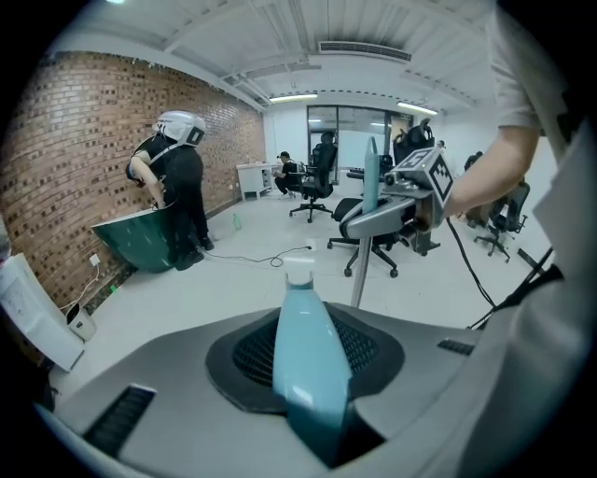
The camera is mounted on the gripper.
### I need to know which of the spot at (265, 115) and the spot at (334, 155) is farther from the camera.
the spot at (265, 115)

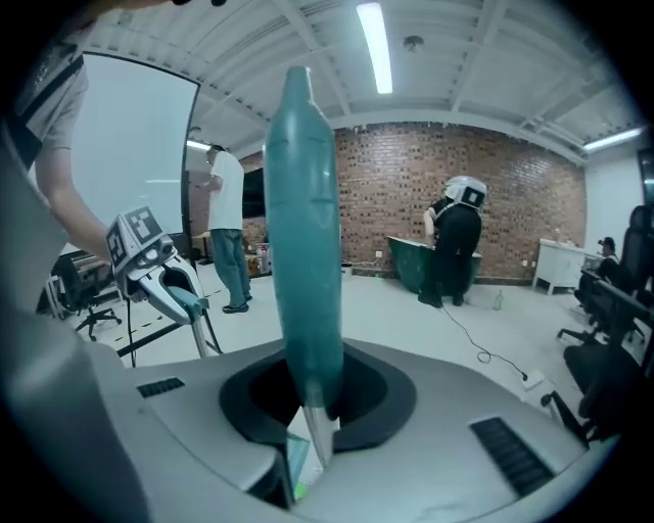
### I need to know which of the spot at (357, 249) and the spot at (253, 319) is farther from the camera.
the spot at (357, 249)

